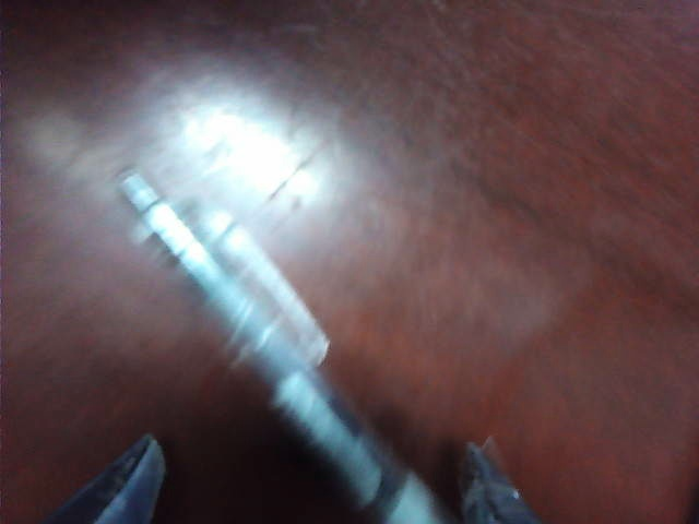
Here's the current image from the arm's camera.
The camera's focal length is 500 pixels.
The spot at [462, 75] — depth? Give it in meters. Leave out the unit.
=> 0.124
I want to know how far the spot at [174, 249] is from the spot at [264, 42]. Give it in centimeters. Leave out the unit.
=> 5.3
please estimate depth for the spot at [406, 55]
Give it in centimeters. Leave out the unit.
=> 12.2
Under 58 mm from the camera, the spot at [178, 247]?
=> Nope.
